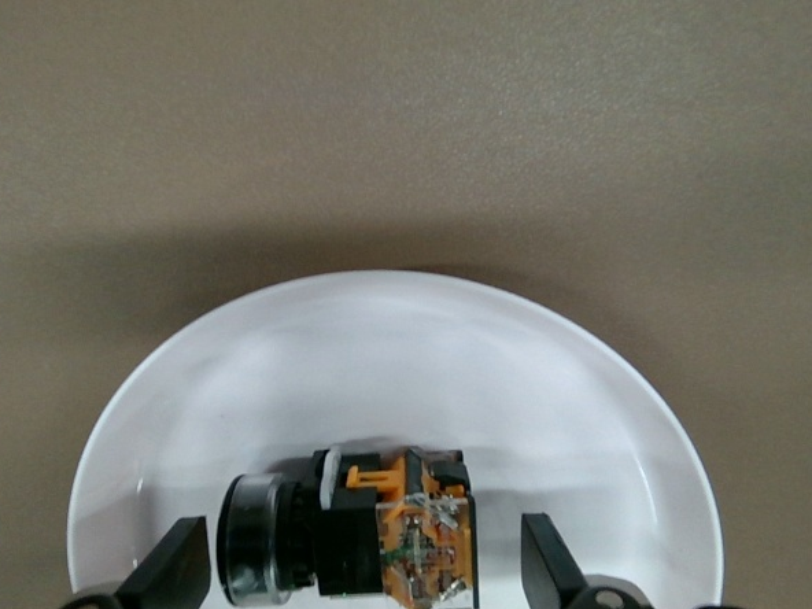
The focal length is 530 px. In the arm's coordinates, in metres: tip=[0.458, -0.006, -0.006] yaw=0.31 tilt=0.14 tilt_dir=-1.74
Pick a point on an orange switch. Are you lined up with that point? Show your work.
Orange switch: at (355, 527)
Spot straight below the gripper: (364, 524)
Error right in the picture ~ 0.001 m
Error up in the picture ~ 0.016 m
Picture right, in the arm's axes = (cos(yaw), sin(yaw)) = (cos(0.31), sin(0.31)) = (0.952, 0.305)
Picture up, in the arm's axes = (-sin(yaw), cos(yaw)) = (-0.305, 0.952)
Move = error right * picture right + error up * picture up = 0.001 * (0.952, 0.305) + 0.016 * (-0.305, 0.952) = (-0.004, 0.016) m
Target = tip + move = (0.458, -0.006) + (-0.004, 0.016) = (0.454, 0.010) m
Distance to move = sqrt((-0.004)**2 + 0.016**2) = 0.016 m
Lined up (within 0.02 m)? 0.016 < 0.02, so yes
